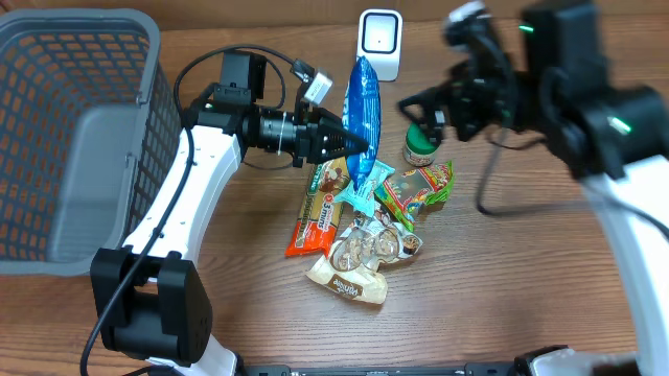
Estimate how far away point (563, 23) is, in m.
0.401
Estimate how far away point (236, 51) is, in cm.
62.3
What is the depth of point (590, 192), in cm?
40.8
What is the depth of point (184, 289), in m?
0.426
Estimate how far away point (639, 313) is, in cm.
40.1
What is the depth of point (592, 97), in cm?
40.0
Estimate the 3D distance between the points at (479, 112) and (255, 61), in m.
0.303
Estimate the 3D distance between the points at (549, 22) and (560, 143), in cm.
11.0
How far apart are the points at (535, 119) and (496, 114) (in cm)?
4.6
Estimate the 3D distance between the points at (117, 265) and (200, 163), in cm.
13.9
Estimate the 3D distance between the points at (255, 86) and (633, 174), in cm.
45.6
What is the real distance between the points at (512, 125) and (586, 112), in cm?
12.0
